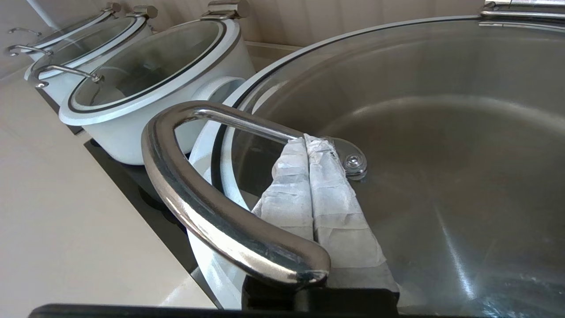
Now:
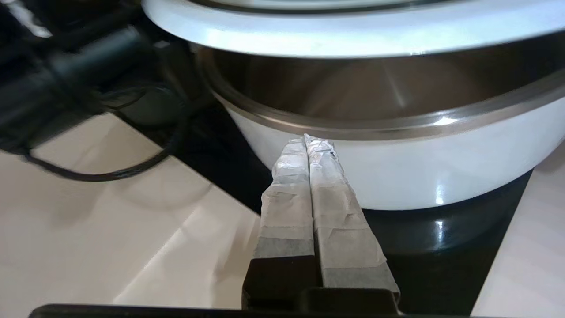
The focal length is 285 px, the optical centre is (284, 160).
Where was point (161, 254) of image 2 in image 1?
out of view
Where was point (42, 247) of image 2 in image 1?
out of view
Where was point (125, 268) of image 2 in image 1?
out of view
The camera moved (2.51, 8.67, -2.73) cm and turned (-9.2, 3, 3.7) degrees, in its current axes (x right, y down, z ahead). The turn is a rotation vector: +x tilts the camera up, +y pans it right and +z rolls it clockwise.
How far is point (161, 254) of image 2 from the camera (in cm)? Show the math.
In image 1: out of view, so can't triangulate
Depth by eye ≈ 26.3 cm
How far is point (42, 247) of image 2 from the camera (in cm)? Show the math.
In image 1: out of view, so can't triangulate
Depth by eye ≈ 31.9 cm
